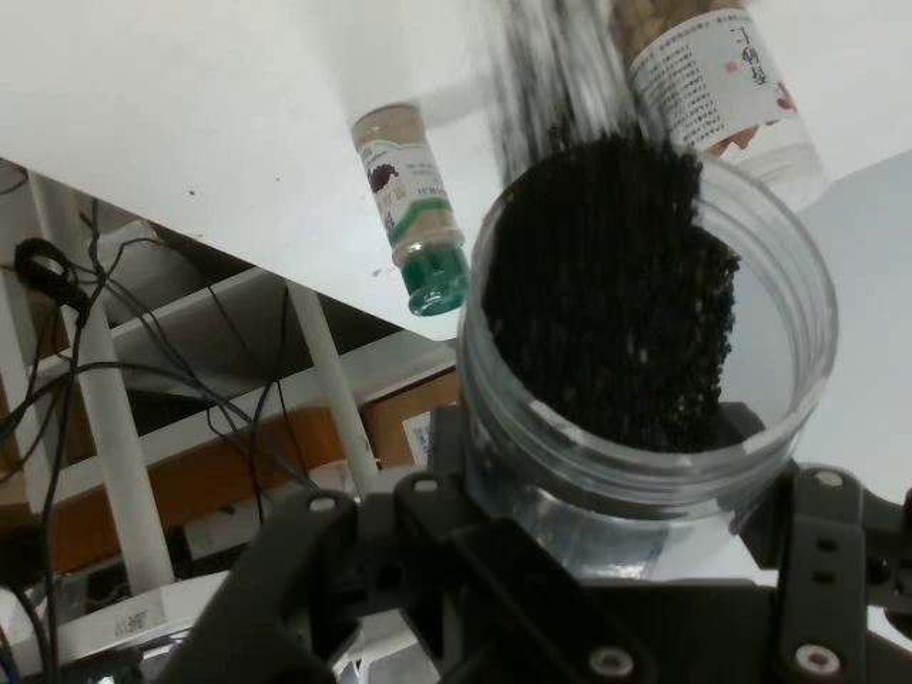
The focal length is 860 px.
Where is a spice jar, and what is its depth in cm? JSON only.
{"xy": [391, 141], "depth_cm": 43.2}
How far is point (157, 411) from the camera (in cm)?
161.7
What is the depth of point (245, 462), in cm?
136.5
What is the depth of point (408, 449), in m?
1.415
